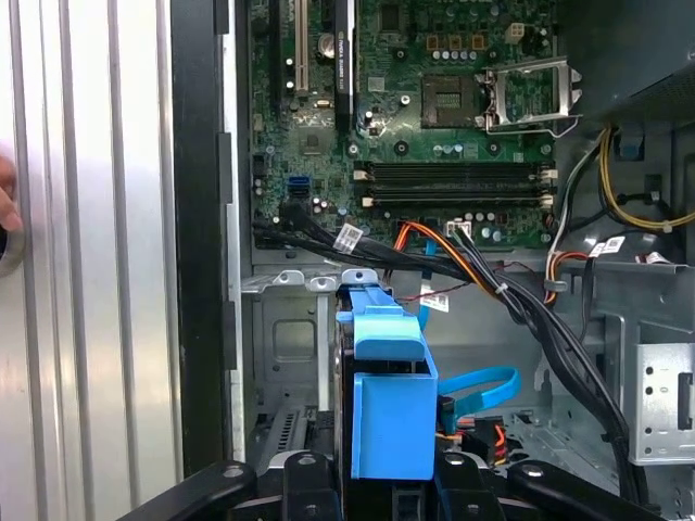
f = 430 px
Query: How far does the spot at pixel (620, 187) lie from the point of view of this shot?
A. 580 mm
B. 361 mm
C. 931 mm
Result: B.
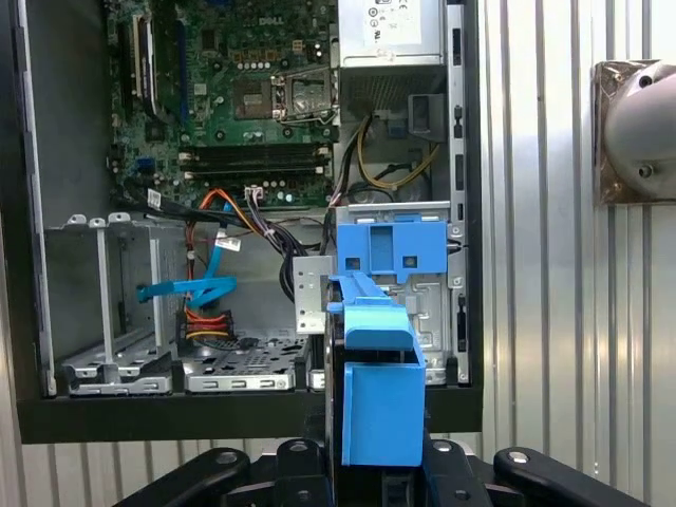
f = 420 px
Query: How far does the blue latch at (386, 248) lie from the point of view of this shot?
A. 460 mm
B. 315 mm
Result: B.
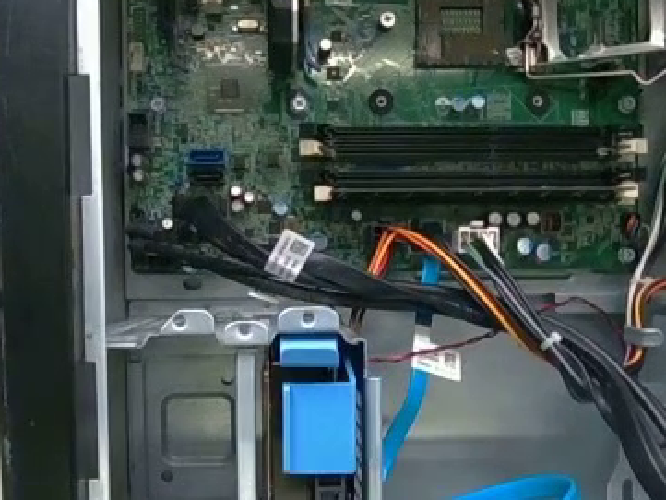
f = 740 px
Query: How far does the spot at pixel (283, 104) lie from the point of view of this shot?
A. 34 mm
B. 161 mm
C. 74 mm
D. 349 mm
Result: D.
